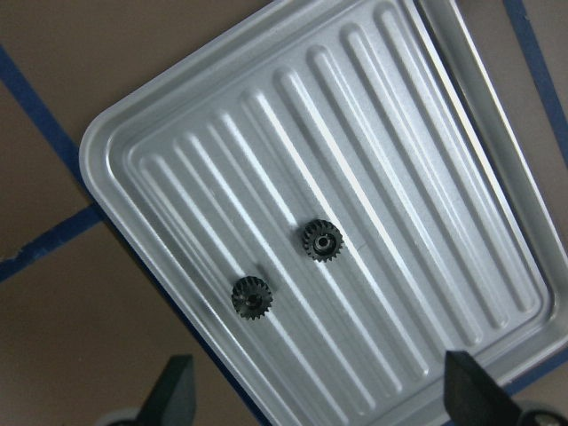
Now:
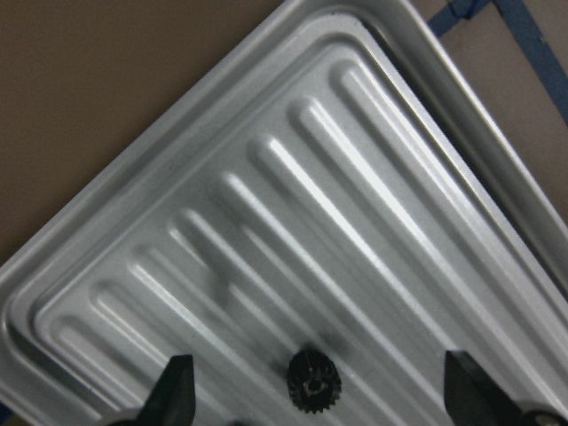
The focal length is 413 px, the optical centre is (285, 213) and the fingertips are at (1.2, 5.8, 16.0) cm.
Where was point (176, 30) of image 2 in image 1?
out of view
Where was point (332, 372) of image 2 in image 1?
[337, 232]
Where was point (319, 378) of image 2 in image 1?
[326, 235]
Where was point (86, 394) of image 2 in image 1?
[153, 219]
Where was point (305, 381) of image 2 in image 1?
[317, 236]
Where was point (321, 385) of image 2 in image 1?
[328, 242]
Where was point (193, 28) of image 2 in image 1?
out of view
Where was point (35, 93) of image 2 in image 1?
out of view
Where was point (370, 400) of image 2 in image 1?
[359, 268]
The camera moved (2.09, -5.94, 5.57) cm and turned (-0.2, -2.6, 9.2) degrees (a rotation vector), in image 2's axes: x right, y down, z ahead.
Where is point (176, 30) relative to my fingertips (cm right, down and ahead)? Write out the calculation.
Same point in image 1: out of view, so can't triangulate
Depth ≈ 14.2 cm
Right of the camera = (x - centre x) * depth / focal length = (176 - 285) * 14.2 / 413 = -3.7 cm
Down from the camera = (y - centre y) * depth / focal length = (30 - 213) * 14.2 / 413 = -6.3 cm
From the fingertips = (right, down, depth) - fingertips = (-3.7, -6.3, 14.2) - (1.2, 5.8, 16.0) = (-4.9, -12.1, -1.8) cm
Between the fingers? no
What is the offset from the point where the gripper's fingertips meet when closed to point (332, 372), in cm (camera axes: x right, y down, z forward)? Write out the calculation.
Same point in image 1: (337, 232)
Lens distortion: small
With the camera's turn undone = (337, 232) rotated by (0.2, 2.6, -9.2) degrees = (358, 221)
Disparity in y = 221 - 372 = -151 px
Pixels from centre = 221 - 213 = 8 px
Depth = (focal length * move down - pixels from centre * move ahead) / disparity = (413 * (-5.94) - 8 * 5.57) / (-151) = (-2453.22 - 44.56) / (-151) = -2497.78 / (-151) = 16.5 cm
Right of the camera = (x - centre x) * depth / focal length = (332 - 285) * 16.5 / 413 = 1.9 cm
Down from the camera = (y - centre y) * depth / focal length = (372 - 213) * 16.5 / 413 = 6.4 cm
From the fingertips = (right, down, depth) - fingertips = (1.9, 6.4, 16.5) - (1.2, 5.8, 16.0) = (0.7, 0.6, 0.5) cm
Between the fingers? yes
